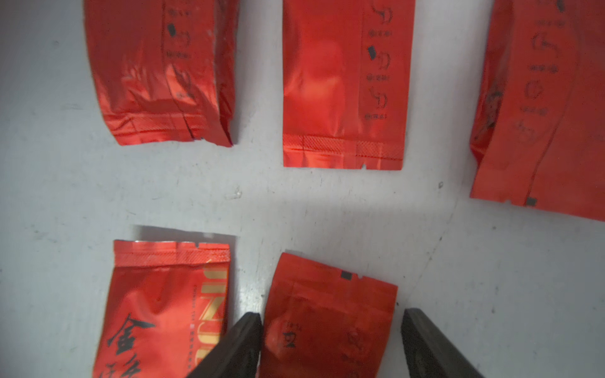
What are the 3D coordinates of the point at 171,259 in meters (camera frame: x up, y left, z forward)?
(-0.029, 0.069, 0.104)

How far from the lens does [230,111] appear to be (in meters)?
0.097

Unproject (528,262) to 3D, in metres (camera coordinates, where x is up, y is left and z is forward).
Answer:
(-0.028, -0.096, 0.094)

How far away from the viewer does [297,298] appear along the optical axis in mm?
95

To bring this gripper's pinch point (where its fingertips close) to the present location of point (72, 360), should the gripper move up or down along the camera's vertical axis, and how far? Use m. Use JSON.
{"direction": "down", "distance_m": 0.031}

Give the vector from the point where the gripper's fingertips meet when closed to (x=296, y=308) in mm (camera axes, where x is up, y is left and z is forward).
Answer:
(4, 13, -1)

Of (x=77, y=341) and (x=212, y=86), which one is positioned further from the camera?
(x=77, y=341)

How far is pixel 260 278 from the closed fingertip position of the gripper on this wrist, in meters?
0.035

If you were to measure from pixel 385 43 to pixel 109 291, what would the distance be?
0.162 m

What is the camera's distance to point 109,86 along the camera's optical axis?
9.2 centimetres

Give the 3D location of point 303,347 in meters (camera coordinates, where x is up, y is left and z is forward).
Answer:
(-0.061, 0.004, 0.091)

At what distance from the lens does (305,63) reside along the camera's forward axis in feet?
0.298

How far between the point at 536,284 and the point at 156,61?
0.186 metres

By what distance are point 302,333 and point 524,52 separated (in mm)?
134

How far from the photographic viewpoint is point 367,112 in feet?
0.300

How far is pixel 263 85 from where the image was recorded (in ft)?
0.340

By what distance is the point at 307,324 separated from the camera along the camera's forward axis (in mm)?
92

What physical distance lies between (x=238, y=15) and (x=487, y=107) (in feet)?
0.394

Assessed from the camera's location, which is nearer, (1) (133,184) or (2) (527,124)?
(2) (527,124)

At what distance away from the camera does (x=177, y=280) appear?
10.0 centimetres

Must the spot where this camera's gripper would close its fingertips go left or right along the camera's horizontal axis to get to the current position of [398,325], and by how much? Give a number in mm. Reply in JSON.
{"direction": "right", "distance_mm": 34}

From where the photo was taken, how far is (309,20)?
0.088 m

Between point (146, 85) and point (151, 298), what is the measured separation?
0.292 feet

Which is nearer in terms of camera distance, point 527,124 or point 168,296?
point 527,124
